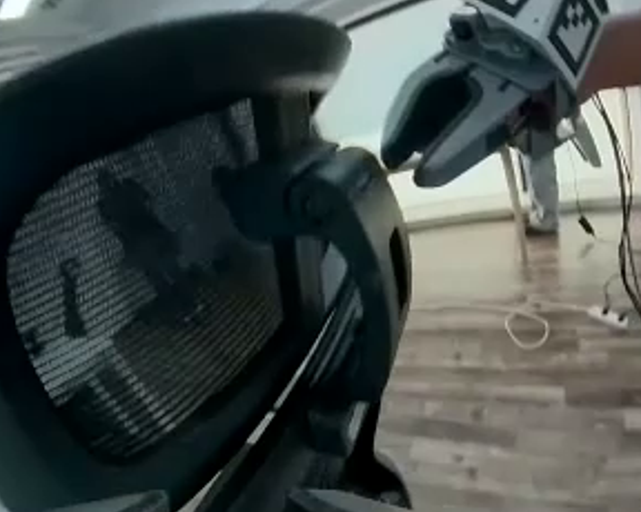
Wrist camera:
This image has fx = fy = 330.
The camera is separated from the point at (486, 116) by 23.7 cm.
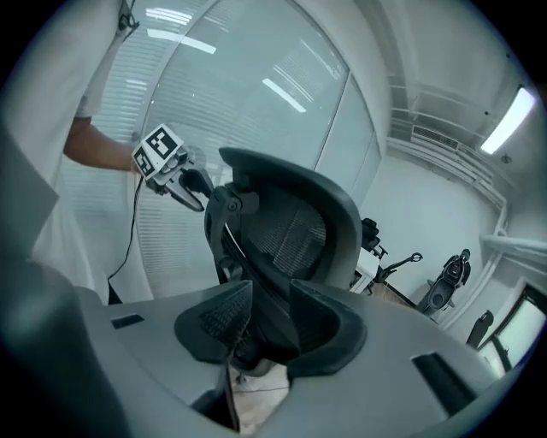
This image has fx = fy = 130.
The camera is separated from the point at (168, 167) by 21.0 cm.
